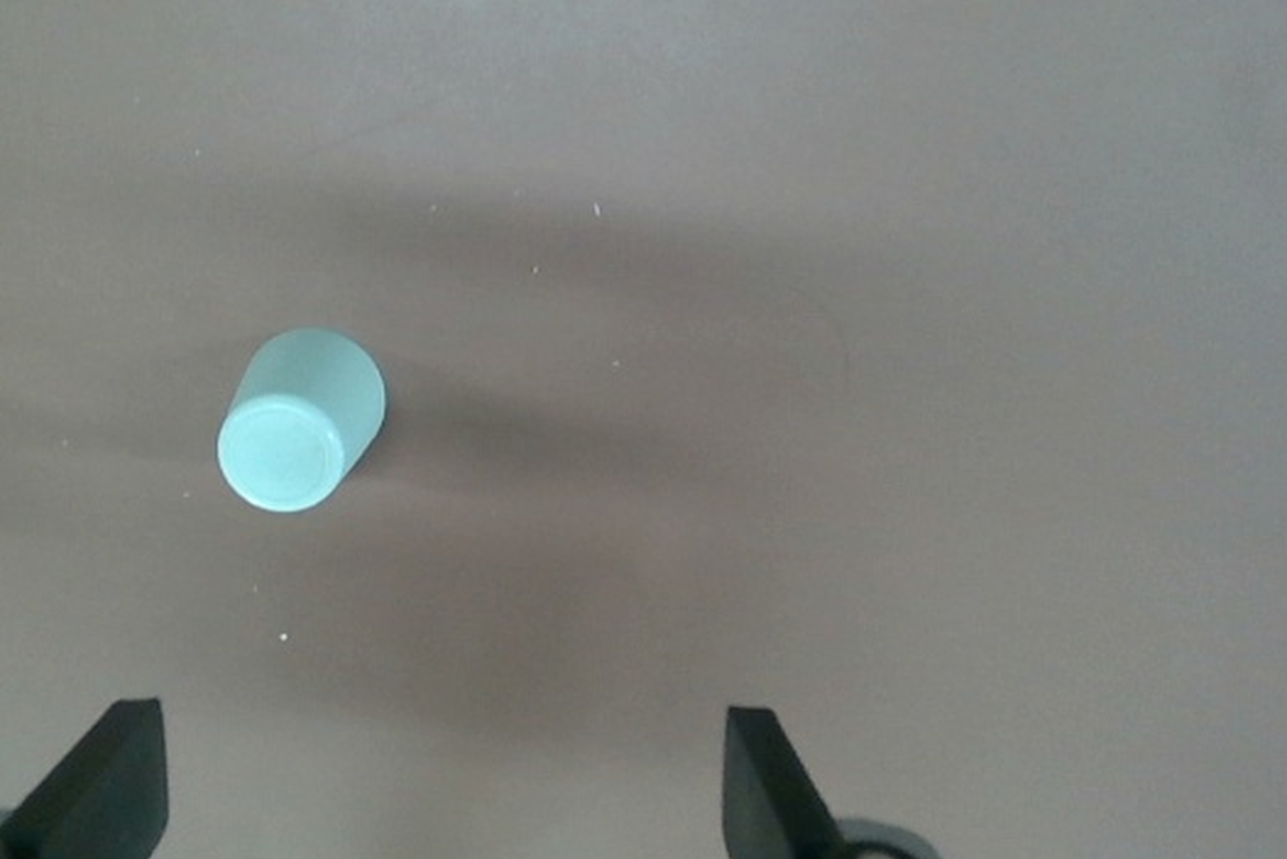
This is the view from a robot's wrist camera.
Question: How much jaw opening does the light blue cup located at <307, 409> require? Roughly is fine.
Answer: 6cm.

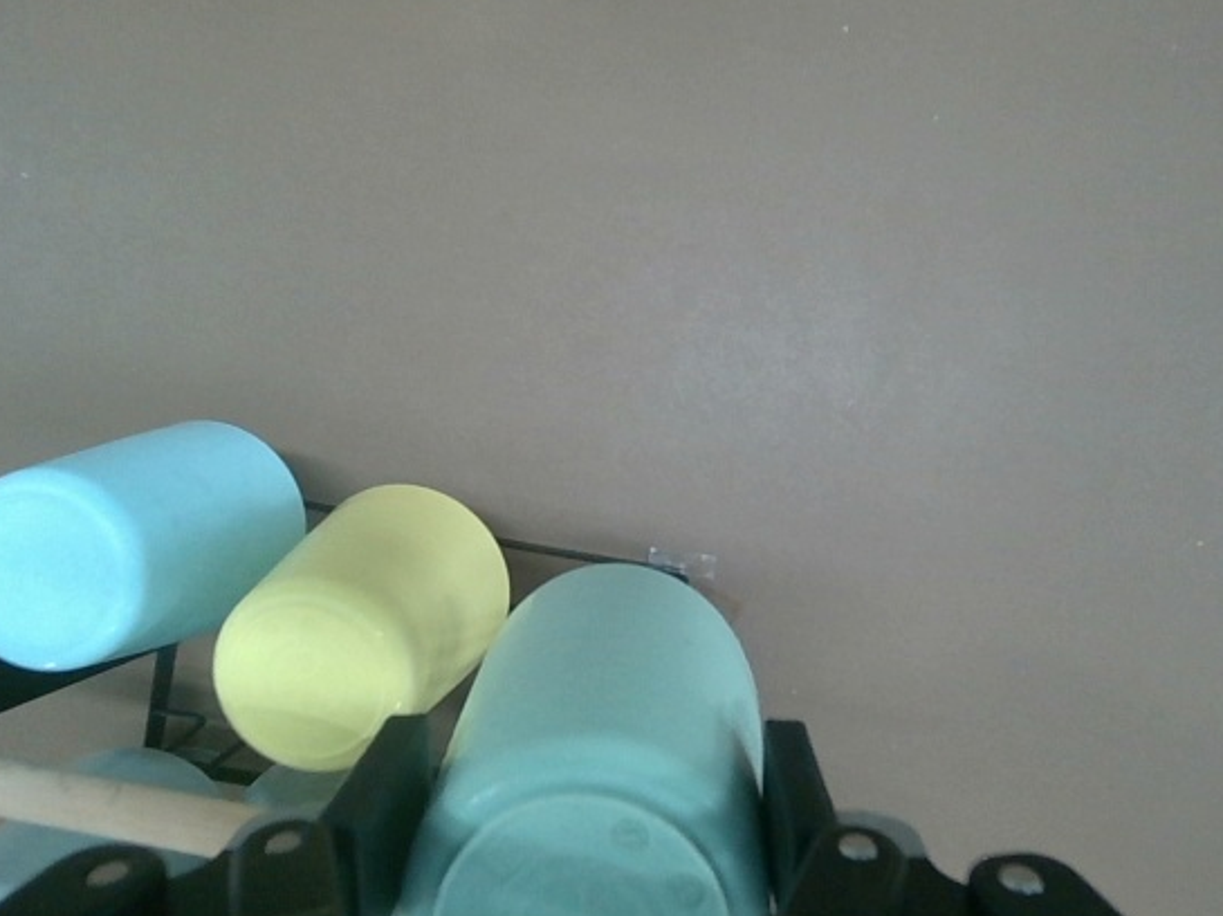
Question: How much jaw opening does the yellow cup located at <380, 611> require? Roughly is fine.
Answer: 6cm.

